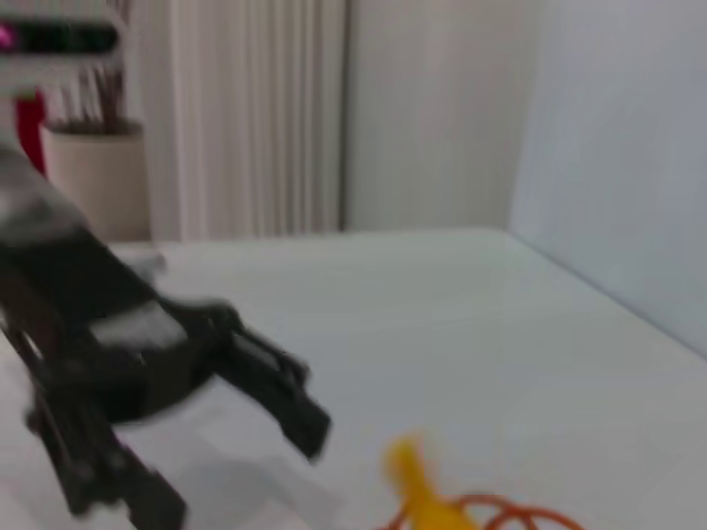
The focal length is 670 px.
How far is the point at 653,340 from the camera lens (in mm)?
515

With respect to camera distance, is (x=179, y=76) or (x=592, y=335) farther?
(x=179, y=76)

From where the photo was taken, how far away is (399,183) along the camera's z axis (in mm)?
1475

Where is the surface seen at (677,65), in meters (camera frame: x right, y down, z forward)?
(0.236, -0.150, 0.502)

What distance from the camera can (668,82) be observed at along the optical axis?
1.679 feet

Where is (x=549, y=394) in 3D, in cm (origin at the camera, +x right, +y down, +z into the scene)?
(12.2, 8.3, 43.4)

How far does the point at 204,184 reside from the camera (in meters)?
1.714

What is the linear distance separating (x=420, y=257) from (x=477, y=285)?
7.6 centimetres

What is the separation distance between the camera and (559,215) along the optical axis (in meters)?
0.655

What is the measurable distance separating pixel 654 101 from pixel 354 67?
4.126 feet

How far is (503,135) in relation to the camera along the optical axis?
1037 mm

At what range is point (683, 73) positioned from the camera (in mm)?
498

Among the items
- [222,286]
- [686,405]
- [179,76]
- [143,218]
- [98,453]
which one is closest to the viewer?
[98,453]

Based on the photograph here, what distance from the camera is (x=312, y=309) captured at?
0.526 meters

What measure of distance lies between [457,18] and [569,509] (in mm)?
979

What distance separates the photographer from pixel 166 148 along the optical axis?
5.579 feet

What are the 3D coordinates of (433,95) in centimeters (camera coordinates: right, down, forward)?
(13.7, -32.3, 126.4)

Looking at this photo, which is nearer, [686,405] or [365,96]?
[686,405]

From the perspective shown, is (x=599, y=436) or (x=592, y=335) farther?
(x=592, y=335)

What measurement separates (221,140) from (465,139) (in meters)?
0.760

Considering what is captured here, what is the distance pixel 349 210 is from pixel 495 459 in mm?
1498

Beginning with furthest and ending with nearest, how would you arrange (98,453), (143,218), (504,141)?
(143,218)
(504,141)
(98,453)

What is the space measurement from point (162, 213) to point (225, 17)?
0.549 metres
